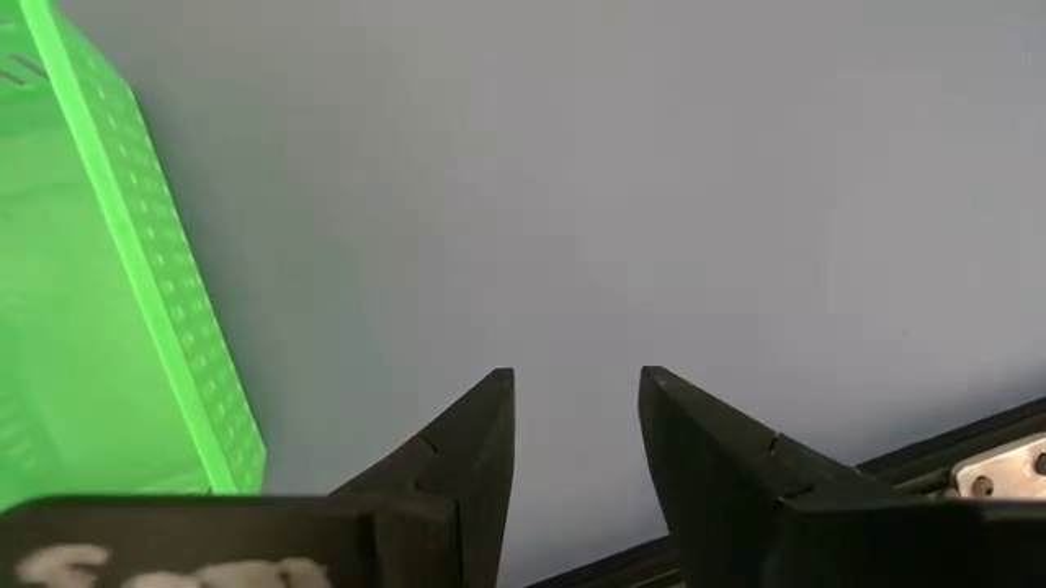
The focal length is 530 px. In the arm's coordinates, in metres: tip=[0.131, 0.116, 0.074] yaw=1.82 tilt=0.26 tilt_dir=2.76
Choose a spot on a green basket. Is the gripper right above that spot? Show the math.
Green basket: pixel (128, 422)
Where the gripper would land: (524, 322)
Gap right in the picture ≈ -0.119 m
Gap up in the picture ≈ -0.024 m
Picture right, in the arm's axes = (cos(yaw), sin(yaw)) = (cos(1.82), sin(1.82)) = (-0.247, 0.969)
Picture up, in the arm's axes = (-sin(yaw), cos(yaw)) = (-0.969, -0.247)
Move = gap right × picture right + gap up × picture up = -0.119 × (-0.247, 0.969) + (-0.024) × (-0.969, -0.247) = (0.053, -0.109) m
Goal = tip + move = (0.131, 0.116) + (0.053, -0.109) = (0.184, 0.007) m
Length of the move = √(0.053² + (-0.109)²) = 0.121 m
Lined up (within 0.02 m)? 0.121 ≥ 0.02, so no
